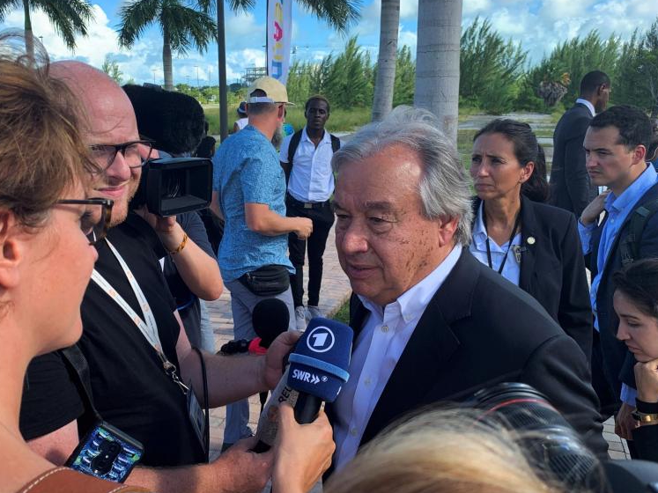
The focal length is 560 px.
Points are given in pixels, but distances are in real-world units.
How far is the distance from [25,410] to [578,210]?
561 centimetres

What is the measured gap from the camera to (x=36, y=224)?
973mm

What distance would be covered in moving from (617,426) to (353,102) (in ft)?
119

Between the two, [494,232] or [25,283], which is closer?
[25,283]

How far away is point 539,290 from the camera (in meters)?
3.18

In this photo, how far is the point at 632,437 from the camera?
112 inches

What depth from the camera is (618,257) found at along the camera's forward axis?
3.49 metres

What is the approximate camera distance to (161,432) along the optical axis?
5.71ft

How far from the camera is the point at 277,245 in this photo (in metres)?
4.01

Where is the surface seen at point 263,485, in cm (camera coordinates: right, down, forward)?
(-19, 69, 162)

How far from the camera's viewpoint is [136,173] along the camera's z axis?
7.01 feet

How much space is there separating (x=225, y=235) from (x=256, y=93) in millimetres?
1081

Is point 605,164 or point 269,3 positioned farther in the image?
point 269,3

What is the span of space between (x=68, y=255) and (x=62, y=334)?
159 mm

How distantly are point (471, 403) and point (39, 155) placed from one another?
88cm

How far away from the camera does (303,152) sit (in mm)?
7411

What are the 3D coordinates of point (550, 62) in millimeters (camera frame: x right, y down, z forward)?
(16431, -13612, 41999)

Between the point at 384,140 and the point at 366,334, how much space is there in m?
0.76

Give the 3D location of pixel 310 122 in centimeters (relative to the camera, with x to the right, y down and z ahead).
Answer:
(-25, -168, 761)

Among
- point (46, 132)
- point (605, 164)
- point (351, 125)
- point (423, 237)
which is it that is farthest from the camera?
point (351, 125)

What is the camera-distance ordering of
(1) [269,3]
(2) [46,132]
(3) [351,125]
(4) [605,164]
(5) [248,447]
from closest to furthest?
(2) [46,132] → (5) [248,447] → (4) [605,164] → (1) [269,3] → (3) [351,125]

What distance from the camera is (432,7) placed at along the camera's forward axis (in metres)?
5.20

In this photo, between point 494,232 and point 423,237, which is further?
point 494,232
